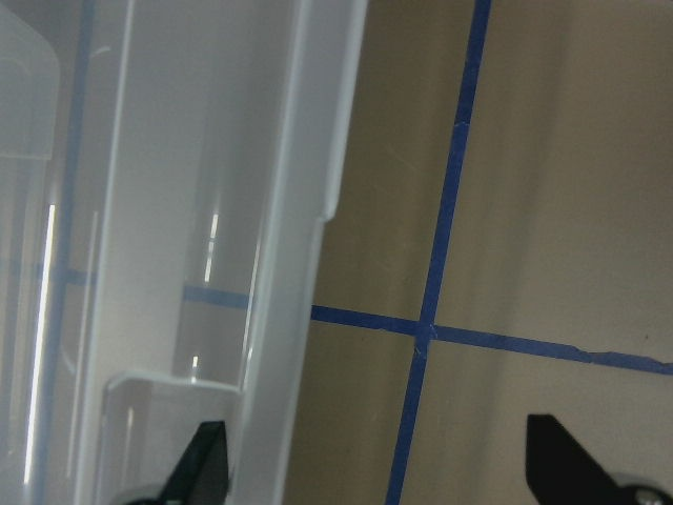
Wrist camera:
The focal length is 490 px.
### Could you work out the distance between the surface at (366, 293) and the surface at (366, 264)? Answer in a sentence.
Between the surface at (366, 293) and the surface at (366, 264), the distance is 19 mm.

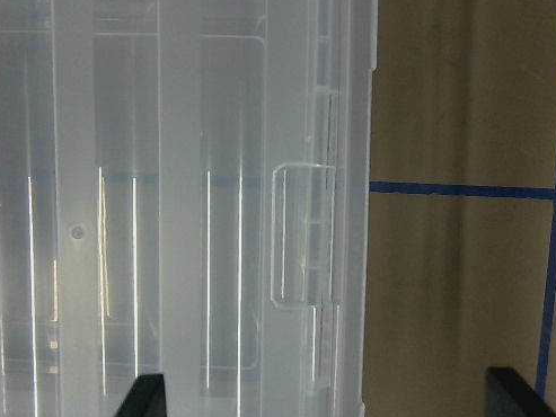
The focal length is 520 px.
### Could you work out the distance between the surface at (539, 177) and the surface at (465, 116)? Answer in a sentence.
Between the surface at (539, 177) and the surface at (465, 116), the distance is 89 mm.

